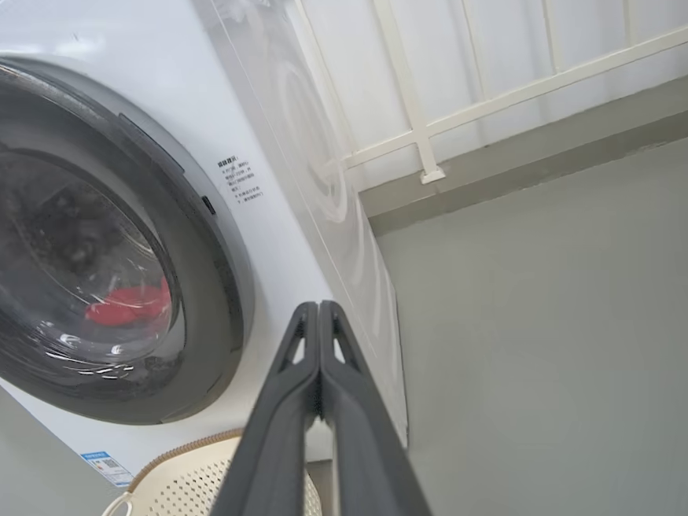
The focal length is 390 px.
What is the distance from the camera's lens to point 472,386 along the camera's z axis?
63.7 cm

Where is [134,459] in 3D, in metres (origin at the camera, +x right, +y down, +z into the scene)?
(-0.365, 0.354, 0.640)

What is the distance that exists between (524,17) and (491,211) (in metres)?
0.527

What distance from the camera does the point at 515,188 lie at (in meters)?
1.089

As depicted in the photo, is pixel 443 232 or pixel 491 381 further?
pixel 443 232

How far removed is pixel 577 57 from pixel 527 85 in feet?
0.483

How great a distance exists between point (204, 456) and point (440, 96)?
1.088 metres

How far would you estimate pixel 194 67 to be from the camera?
0.321 meters

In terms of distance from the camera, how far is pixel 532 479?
0.493 meters

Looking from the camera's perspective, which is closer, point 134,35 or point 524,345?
point 134,35

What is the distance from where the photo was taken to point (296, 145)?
1.515ft

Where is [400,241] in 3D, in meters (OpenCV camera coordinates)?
(0.156, -0.043, 1.109)

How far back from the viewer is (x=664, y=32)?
41.19 inches

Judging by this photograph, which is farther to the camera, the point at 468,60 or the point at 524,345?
the point at 468,60

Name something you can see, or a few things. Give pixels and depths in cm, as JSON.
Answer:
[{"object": "basket", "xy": [166, 495], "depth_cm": 57.4}]

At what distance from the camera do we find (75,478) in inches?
31.24

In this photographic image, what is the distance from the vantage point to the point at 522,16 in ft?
3.443

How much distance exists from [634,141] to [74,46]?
3.903 ft
